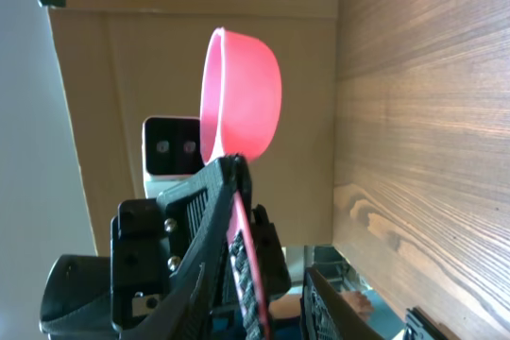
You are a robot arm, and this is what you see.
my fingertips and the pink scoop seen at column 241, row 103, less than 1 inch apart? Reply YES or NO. NO
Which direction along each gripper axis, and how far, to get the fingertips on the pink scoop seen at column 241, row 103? 0.7 cm left, then 3.9 cm up, then 7.3 cm forward
